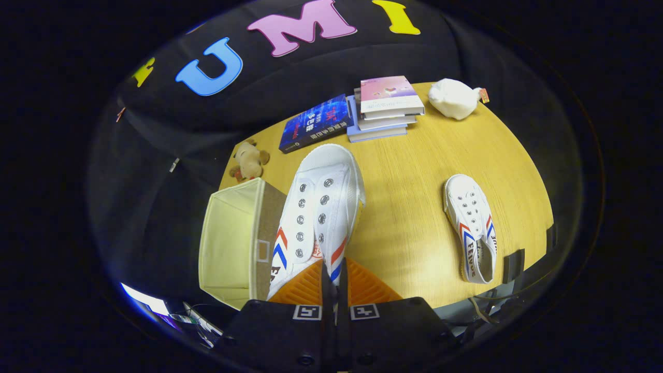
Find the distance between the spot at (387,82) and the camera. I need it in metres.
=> 0.423
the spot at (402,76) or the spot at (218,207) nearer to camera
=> spot at (218,207)
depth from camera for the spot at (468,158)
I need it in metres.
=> 0.306
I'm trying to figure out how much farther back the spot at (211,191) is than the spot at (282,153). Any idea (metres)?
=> 0.378
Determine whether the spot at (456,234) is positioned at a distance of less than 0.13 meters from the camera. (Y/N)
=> N
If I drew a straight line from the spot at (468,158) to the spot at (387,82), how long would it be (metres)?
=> 0.371
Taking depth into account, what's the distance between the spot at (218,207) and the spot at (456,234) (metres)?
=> 0.533
